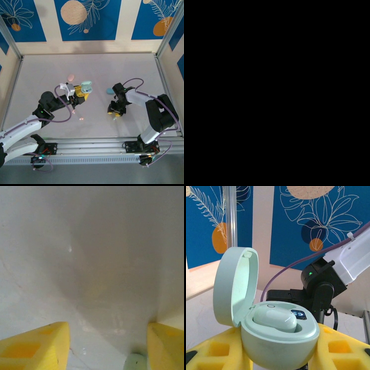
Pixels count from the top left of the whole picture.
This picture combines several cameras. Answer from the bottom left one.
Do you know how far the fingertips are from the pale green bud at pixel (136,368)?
25 mm.
